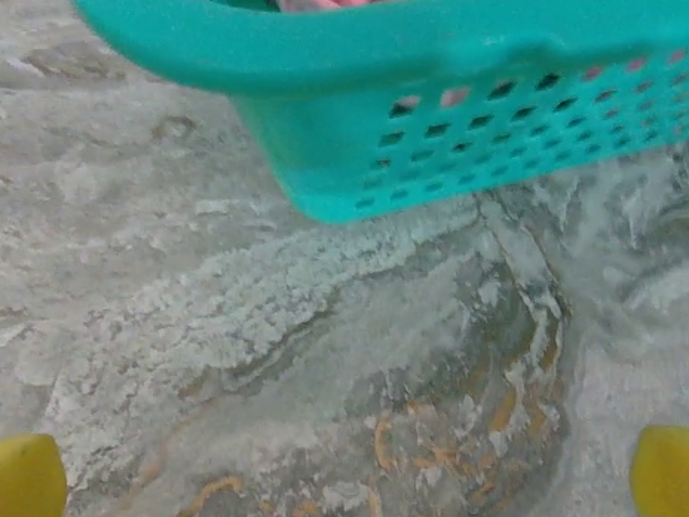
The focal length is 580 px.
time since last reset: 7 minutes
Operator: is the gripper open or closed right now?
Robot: the gripper is open, with its two fingers far apart.
Operator: How much further from the camera does the spot at pixel x=361, y=489 appear to be than the basket at x=355, y=48? No need to be exact.
Robot: 7 cm
Operator: Estimate the distance between the camera and the spot at pixel x=216, y=248. No need to be exact.
Robot: 18 cm
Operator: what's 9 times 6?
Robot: 9 times 6 is 54.
Operator: For this image, determine the depth of the spot at pixel x=297, y=300. No need to be exact.
Robot: 17 cm
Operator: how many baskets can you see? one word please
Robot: one
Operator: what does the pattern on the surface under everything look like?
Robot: it has a marbled, stone-like pattern in greys with some orange-brown streaks.
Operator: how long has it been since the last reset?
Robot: it's been 7 minutes since the last reset.
Operator: If I'm looking through this camera, how far away is the spot at pixel x=484, y=496? No need to be exact.
Robot: 15 cm
